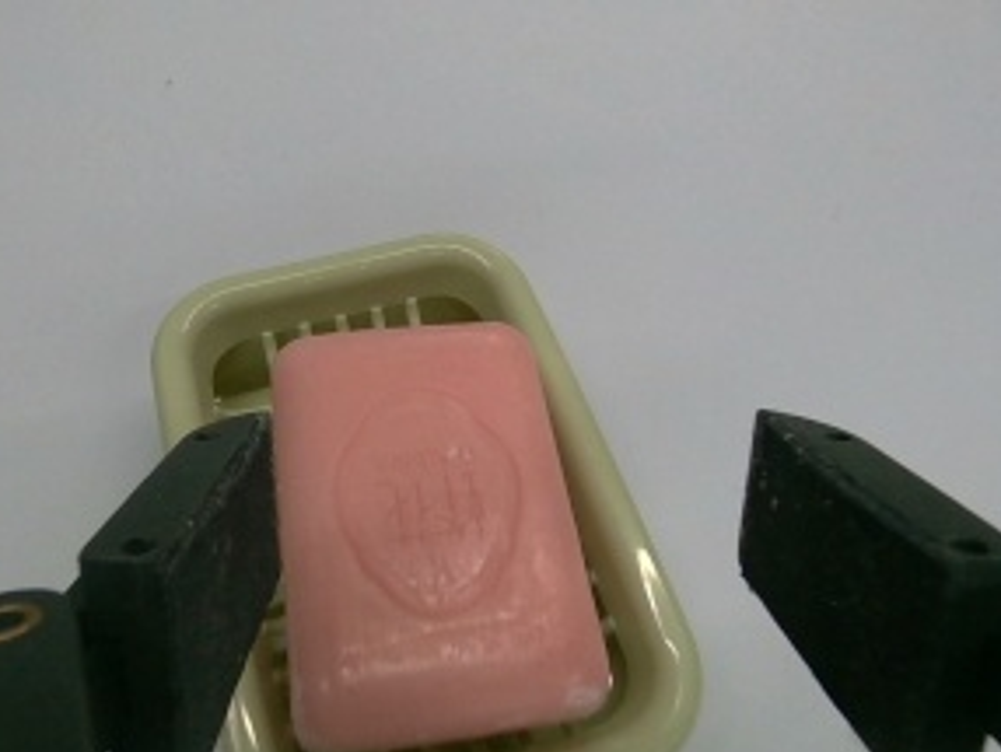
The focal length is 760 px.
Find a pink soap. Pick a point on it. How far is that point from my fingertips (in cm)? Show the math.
Where the fingertips would meet: at (495, 470), depth ≈ 11.4 cm
Pink soap: at (442, 624), depth ≈ 11.7 cm
Forward = object depth - fingertip depth = 11.7 - 11.4 = 0.3 cm
Right of the fingertips ≈ -0.8 cm
Down from the fingertips ≈ 2.4 cm
Straight-line distance = sqrt(forward^2 + right^2 + down^2) = sqrt(0.3^2 + (-0.8)^2 + 2.4^2) = 2.5 cm
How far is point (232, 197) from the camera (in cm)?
21.9
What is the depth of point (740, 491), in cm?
18.6
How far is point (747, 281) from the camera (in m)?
0.21
